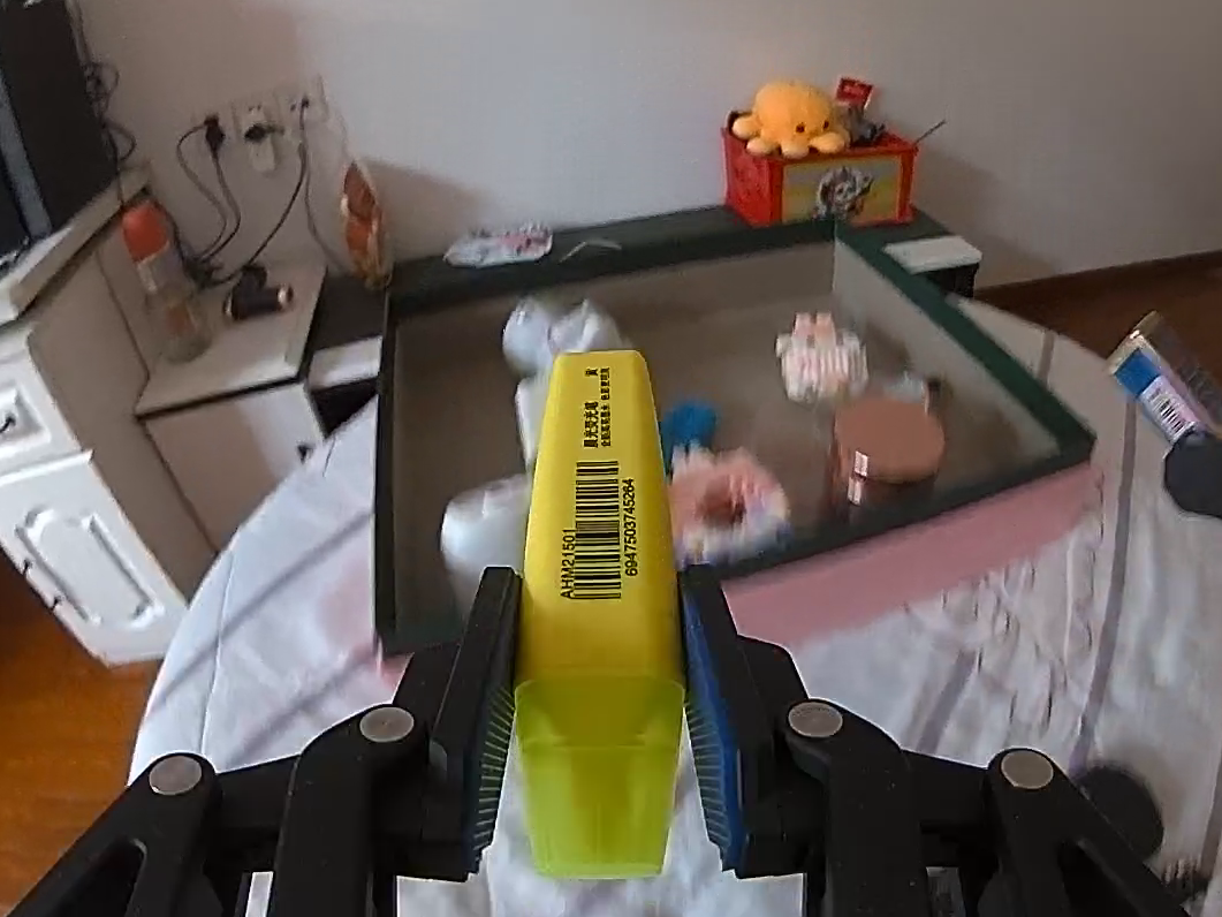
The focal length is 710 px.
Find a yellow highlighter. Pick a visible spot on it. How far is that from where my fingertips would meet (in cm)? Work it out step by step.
Where the fingertips would meet: pixel (589, 590), depth ≈ 13.1 cm
Yellow highlighter: pixel (598, 700), depth ≈ 9.9 cm
Forward = object depth − fingertip depth = 9.9 − 13.1 = -3.2 cm
Right of the fingertips ≈ 0.1 cm
Down from the fingertips ≈ 0.9 cm
Distance = √(forward² + right² + down²) = √((-3.2)² + 0.1² + 0.9²) = 3.3 cm
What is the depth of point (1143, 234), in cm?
167.8
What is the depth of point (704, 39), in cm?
117.9
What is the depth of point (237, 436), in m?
1.011
